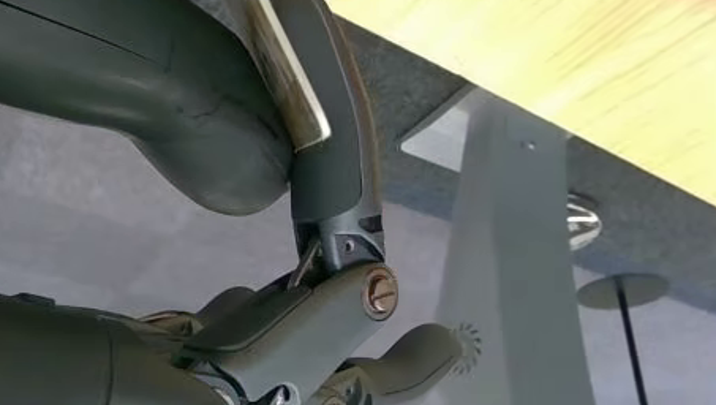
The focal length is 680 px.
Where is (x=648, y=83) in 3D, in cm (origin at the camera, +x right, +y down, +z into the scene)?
(9.8, -4.1, 23.7)

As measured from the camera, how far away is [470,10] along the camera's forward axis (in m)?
0.206

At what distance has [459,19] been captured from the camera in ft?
0.688

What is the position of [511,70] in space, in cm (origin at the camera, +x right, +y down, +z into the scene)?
(5.1, -4.4, 23.1)

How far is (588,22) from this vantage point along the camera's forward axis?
0.696ft

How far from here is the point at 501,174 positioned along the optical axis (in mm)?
1151

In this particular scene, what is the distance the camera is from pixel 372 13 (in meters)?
0.206

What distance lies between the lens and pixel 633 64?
229 mm

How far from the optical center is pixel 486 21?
0.211 m

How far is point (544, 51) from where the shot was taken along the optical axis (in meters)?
0.223

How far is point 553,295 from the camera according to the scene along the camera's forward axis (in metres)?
1.121
